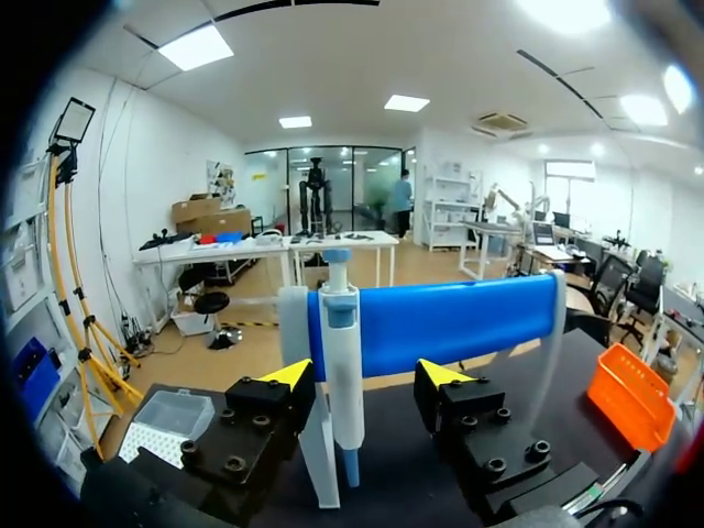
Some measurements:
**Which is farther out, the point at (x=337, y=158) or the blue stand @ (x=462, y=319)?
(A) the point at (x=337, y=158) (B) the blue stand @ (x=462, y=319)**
A

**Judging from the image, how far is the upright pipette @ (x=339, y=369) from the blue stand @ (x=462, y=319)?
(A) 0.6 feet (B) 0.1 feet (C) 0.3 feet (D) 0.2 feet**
C

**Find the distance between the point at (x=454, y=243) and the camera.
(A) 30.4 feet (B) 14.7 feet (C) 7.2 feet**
B

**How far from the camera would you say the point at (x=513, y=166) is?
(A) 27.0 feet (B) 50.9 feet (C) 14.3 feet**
C

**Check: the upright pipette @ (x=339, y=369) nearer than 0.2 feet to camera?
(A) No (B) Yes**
A

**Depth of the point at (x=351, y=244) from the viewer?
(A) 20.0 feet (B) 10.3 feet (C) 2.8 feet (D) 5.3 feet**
D

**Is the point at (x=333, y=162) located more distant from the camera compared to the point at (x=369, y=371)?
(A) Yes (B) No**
A

